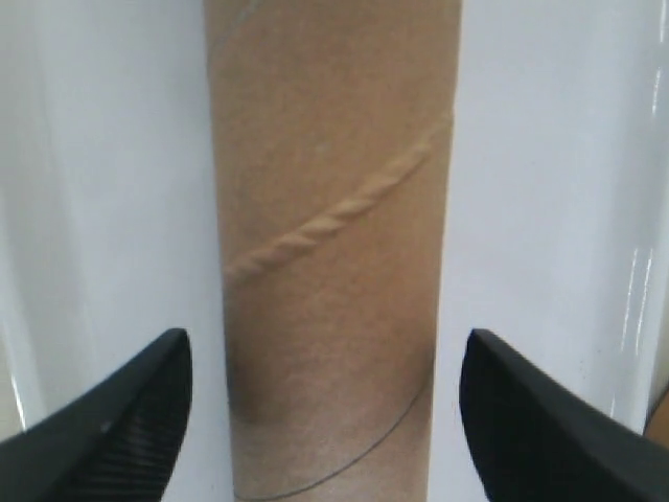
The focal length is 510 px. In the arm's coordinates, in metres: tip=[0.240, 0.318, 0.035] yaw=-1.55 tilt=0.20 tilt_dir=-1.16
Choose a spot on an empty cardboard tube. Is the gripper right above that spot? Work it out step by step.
Empty cardboard tube: at (329, 158)
Going straight down, the gripper lands at: (330, 366)
Offset right in the image ≈ -0.006 m
Offset up in the image ≈ 0.051 m
Image right, in the arm's axes = (cos(yaw), sin(yaw)) = (cos(-1.55), sin(-1.55)) = (0.021, -1.000)
Image up, in the arm's axes = (-sin(yaw), cos(yaw)) = (1.000, 0.021)
Move = offset right * image right + offset up * image up = -0.006 * (0.021, -1.000) + 0.051 * (1.000, 0.021) = (0.051, 0.007) m
Goal = tip + move = (0.240, 0.318) + (0.051, 0.007) = (0.291, 0.325) m
Length of the move = sqrt(0.051^2 + 0.007^2) = 0.051 m
Lined up (within 0.02 m)? 0.051 >= 0.02, so no
